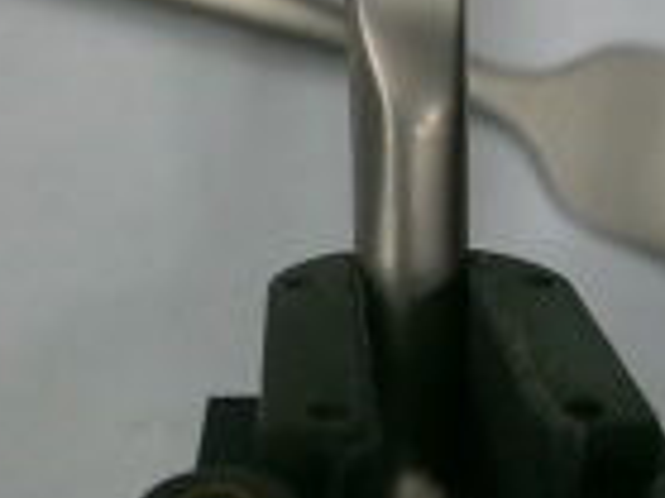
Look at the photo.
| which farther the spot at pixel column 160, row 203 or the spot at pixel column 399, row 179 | the spot at pixel column 160, row 203 |
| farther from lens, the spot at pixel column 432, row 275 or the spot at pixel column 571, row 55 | the spot at pixel column 571, row 55 |
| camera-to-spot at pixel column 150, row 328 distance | 4.9 inches |
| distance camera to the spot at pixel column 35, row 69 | 4.9 inches |
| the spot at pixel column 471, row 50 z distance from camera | 4.9 inches |
